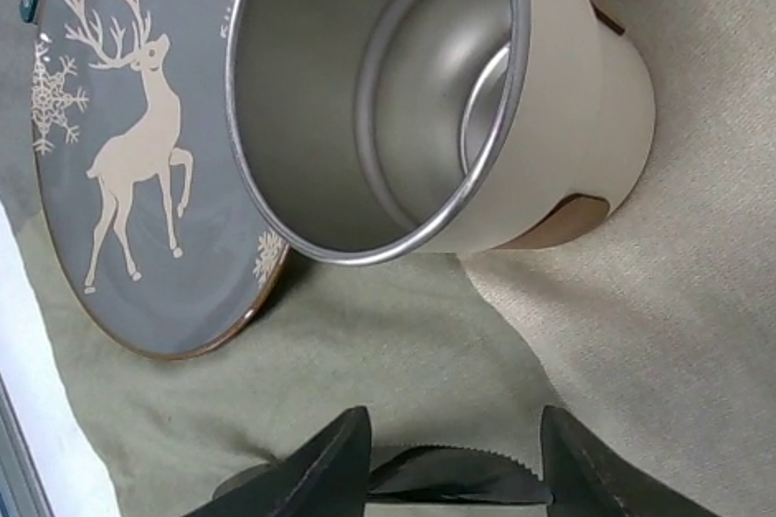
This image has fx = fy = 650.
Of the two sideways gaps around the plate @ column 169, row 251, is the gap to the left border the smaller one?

yes

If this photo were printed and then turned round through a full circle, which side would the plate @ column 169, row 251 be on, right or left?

left

